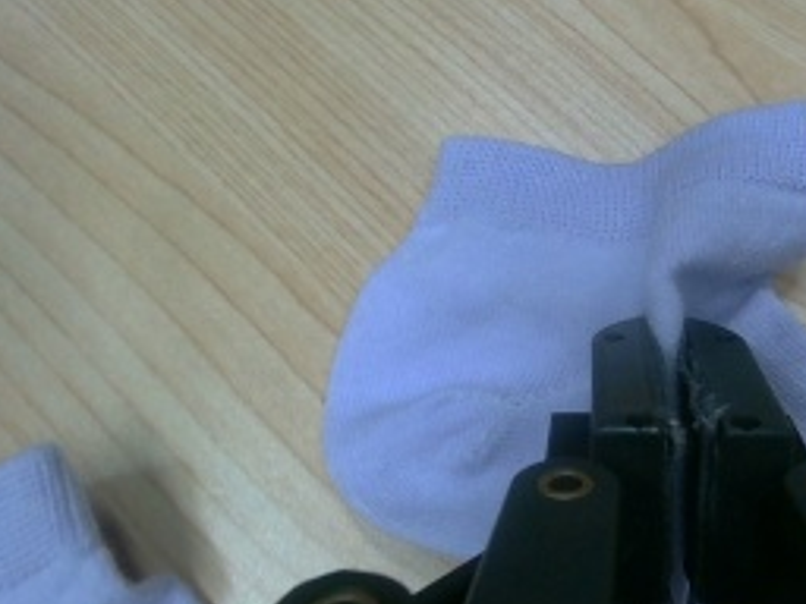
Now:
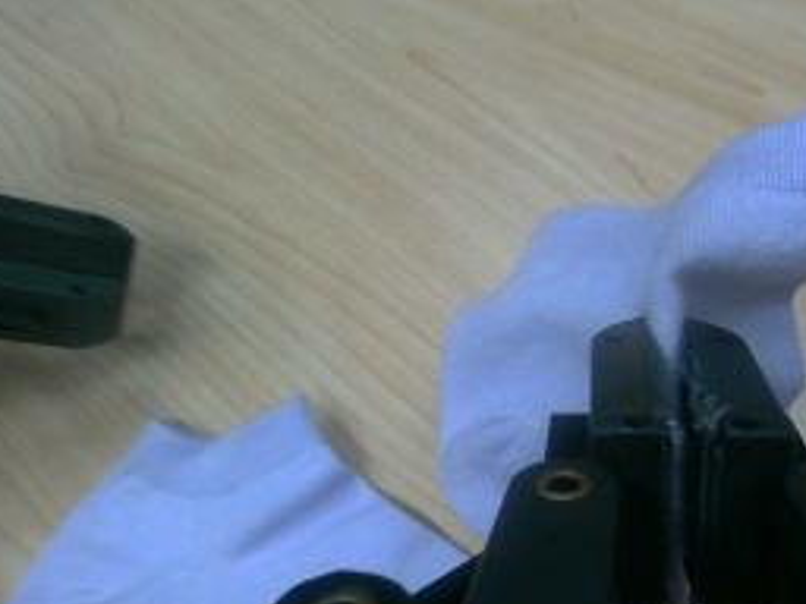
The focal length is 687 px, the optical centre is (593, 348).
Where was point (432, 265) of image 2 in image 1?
[338, 172]
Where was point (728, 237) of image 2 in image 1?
moved
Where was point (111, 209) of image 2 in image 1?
out of view
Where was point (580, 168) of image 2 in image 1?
[609, 8]
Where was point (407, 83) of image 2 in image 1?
out of view
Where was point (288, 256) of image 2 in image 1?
[78, 134]
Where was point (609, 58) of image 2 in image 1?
out of view
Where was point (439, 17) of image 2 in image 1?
out of view
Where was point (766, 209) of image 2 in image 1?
moved
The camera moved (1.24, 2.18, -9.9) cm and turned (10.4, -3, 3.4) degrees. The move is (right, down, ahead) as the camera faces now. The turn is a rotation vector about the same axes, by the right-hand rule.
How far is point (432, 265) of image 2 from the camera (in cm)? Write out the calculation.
In image 1: (338, 172)
Lens distortion: small
Without the rotation = (338, 172) rotated by (-10.4, 3, -3.4) degrees = (379, 316)
Disparity in x = 379 - 432 = -53 px
Pixels from centre = 379 - 593 = -214 px
Depth = (focal length * move right - pixels from centre * move ahead) / disparity = (687 * 1.24 - (-214) * (-9.9)) / (-53) = (851.88 - 2118.6) / (-53) = -1266.72 / (-53) = 23.9 cm
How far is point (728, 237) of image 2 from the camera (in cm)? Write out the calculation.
In image 1: it moved, so can't triangulate
Depth by eye ~ 9.6 cm
